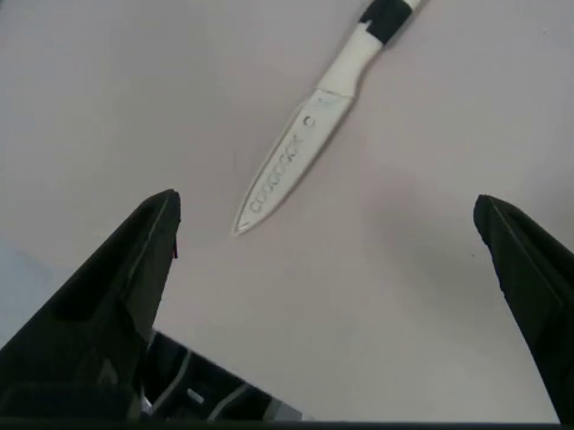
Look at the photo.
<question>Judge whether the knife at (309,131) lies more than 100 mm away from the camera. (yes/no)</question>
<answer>Yes</answer>
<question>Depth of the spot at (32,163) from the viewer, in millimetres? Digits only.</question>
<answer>335</answer>
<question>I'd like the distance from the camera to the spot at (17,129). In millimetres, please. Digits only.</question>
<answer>341</answer>
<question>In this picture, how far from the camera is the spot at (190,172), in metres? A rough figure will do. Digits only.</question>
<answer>0.30</answer>
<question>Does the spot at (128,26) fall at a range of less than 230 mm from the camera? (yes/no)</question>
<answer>No</answer>
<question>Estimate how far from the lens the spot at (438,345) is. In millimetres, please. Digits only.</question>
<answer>249</answer>
